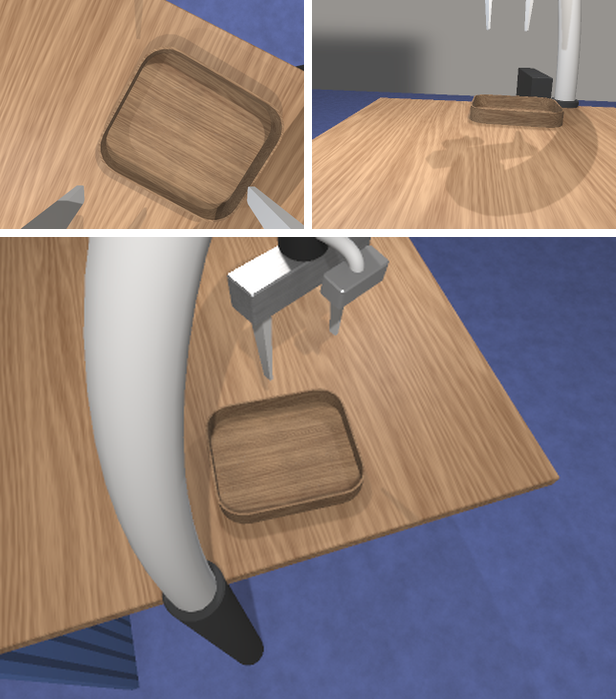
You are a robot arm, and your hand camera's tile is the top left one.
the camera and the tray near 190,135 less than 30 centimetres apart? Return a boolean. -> False
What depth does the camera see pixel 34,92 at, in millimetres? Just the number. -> 384
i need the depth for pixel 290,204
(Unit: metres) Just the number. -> 0.379
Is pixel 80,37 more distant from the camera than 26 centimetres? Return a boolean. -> True
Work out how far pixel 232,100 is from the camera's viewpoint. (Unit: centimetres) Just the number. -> 36.6
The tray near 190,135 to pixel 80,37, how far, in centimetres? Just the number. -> 23.0
